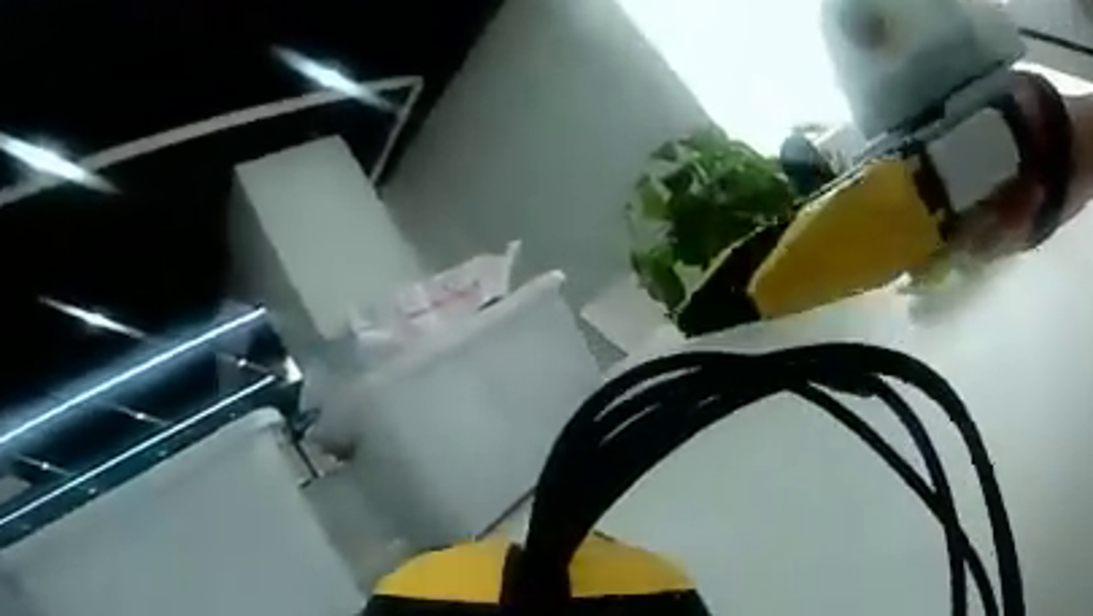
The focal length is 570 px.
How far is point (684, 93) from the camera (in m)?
2.57
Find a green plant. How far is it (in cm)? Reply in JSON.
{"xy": [708, 193], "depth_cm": 90.1}
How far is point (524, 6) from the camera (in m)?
2.99
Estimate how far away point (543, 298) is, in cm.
84.5
